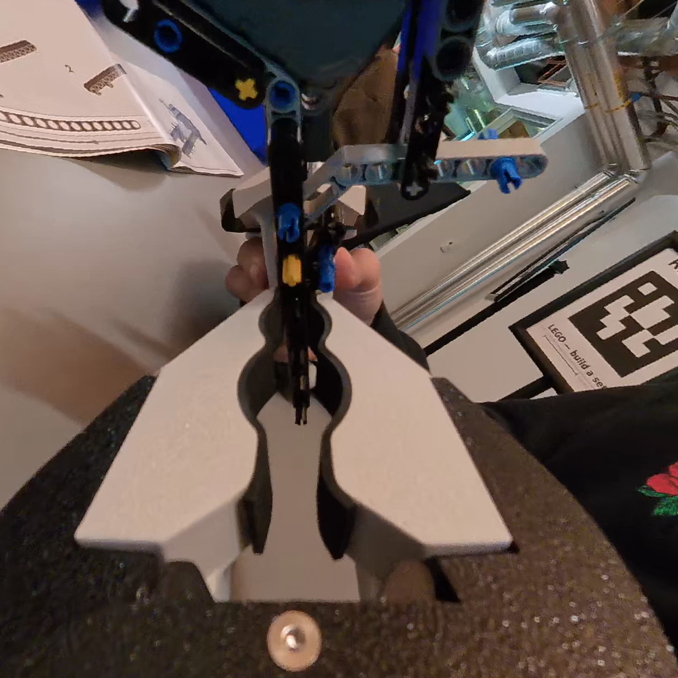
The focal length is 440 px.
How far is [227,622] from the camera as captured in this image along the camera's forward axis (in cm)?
5.0

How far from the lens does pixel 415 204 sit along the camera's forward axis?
1440mm

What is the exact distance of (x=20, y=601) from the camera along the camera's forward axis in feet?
0.17

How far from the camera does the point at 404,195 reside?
0.11 m

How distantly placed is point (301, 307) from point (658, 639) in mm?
100

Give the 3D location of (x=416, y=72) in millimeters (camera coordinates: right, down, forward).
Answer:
(15, -57, 95)

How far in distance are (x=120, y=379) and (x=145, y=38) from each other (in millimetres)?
129

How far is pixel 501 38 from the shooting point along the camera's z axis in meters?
4.26

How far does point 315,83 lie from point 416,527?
90mm

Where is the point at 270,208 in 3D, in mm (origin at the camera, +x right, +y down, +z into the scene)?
(-30, -54, 177)

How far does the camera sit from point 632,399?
40.0 centimetres

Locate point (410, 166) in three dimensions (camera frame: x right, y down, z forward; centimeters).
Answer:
(1.6, -4.2, 11.0)

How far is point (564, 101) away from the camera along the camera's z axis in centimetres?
408.9

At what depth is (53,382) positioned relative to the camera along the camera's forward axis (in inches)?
5.69

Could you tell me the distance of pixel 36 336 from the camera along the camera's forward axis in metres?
0.15

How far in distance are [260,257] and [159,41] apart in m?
0.15
